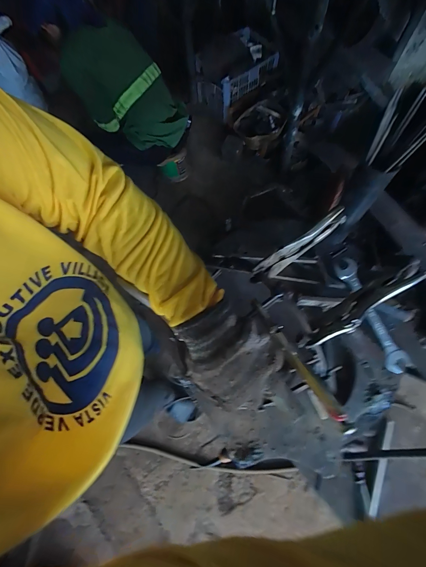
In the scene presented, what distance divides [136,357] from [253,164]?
4.843 feet

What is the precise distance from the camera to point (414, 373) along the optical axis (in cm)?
67.0

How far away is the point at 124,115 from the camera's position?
119.3 cm

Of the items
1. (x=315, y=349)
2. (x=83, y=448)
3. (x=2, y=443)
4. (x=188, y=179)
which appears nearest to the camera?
(x=2, y=443)

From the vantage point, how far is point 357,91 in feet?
5.065

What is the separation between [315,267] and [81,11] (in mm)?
1351

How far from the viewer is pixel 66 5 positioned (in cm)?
106.2

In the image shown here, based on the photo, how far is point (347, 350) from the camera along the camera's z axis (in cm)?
47.5

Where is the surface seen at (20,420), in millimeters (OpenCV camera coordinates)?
(-145, 103, 209)

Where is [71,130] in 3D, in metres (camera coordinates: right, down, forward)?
(-0.144, -0.156, 0.284)

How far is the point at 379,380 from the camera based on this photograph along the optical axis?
449 mm

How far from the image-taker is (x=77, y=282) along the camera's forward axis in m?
0.306

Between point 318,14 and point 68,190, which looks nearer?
point 68,190

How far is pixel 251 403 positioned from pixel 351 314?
0.588 feet

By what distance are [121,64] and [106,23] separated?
19.7cm

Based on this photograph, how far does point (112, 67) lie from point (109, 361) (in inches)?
48.92

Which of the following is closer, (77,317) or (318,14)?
(77,317)

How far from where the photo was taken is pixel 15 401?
0.685 feet

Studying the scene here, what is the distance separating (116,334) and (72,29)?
1.308 m

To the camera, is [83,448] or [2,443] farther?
[83,448]

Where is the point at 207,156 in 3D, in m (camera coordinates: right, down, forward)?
(-0.033, -0.721, 1.574)

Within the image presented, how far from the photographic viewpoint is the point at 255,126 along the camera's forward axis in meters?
1.486

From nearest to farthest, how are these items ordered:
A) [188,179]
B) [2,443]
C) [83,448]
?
1. [2,443]
2. [83,448]
3. [188,179]
